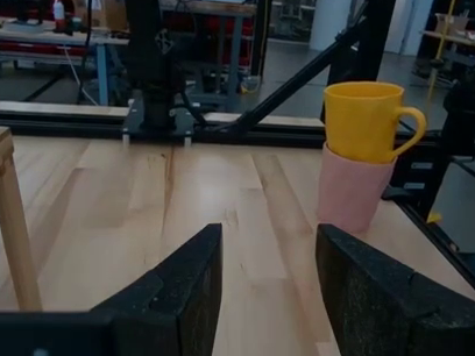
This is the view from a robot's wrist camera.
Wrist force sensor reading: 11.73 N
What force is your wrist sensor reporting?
11.73 N

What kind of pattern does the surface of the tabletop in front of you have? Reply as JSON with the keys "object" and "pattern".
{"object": "tabletop", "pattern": "wood grain in joined strips"}

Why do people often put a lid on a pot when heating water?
A lid keeps the heat in, so the water boils faster.

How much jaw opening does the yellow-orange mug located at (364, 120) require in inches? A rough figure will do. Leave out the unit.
4

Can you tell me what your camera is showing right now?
A yellow mug sits in a pink cup-like object on a pale wooden tabletop, with dark gripper fingers in front and a workshop-like room behind.

